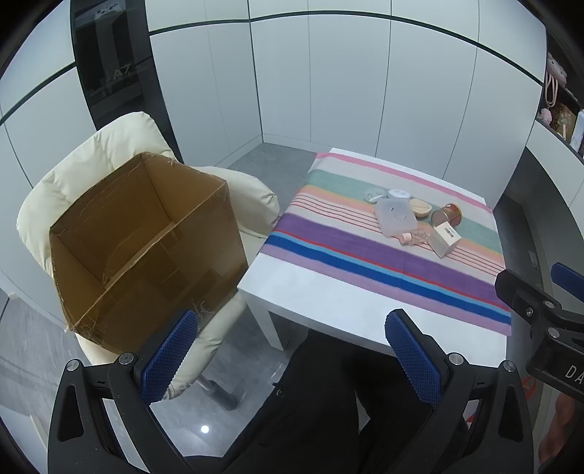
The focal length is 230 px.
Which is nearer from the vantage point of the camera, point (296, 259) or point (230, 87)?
point (296, 259)

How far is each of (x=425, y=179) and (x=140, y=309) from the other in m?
0.72

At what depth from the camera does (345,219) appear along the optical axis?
45.9 cm

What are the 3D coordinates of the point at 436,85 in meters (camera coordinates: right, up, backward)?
(0.758, 0.836, -0.748)

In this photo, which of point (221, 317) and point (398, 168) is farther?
point (398, 168)

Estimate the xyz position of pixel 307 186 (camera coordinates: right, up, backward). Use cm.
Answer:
(4.2, 14.5, -53.0)

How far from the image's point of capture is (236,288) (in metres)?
0.42

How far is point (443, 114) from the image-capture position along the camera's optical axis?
84.5 cm

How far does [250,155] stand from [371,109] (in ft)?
2.97

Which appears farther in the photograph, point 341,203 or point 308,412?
point 341,203

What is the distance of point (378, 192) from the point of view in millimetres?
498

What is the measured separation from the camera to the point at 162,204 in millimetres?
488

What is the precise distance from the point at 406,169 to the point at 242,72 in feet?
4.09

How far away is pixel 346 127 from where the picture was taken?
1.24m

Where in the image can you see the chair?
[91,157]

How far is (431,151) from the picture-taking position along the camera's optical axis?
1.04m

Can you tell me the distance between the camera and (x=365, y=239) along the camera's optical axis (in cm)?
42.4

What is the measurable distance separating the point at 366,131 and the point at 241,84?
2.861 feet
